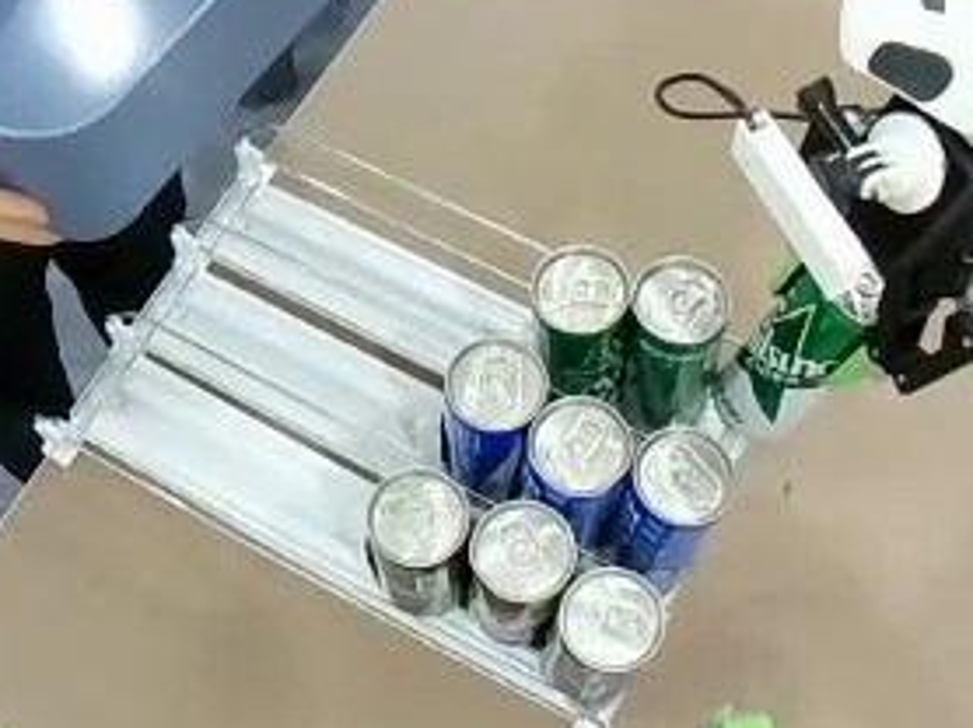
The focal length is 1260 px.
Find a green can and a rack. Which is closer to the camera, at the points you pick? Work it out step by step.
Green can: at (680, 309), depth ≈ 62.9 cm
Rack: at (267, 390), depth ≈ 77.7 cm
Compare the depths: 62.9 < 77.7
Closer: green can
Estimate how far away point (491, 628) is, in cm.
66.5
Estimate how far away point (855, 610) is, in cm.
70.3
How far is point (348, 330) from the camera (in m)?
0.794
